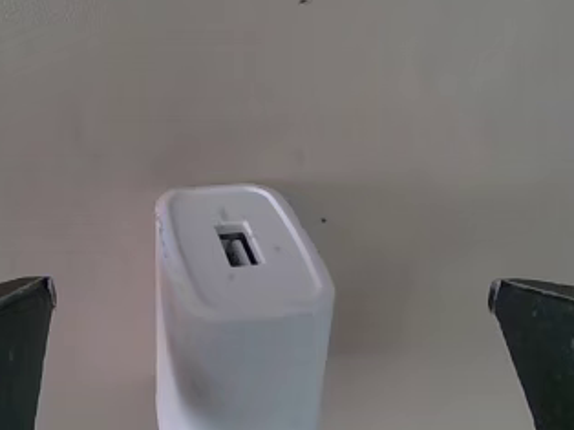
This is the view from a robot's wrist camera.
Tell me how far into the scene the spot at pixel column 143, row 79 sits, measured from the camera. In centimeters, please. 12.2
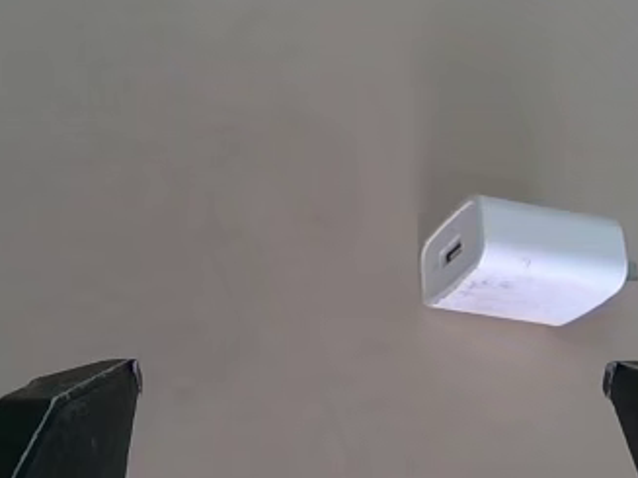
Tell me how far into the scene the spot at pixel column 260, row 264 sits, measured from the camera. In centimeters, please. 22.3
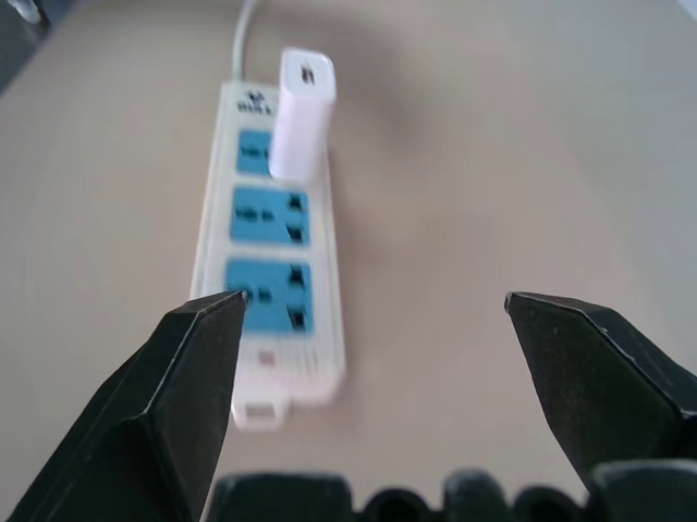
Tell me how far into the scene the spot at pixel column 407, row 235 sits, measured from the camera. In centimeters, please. 25.8
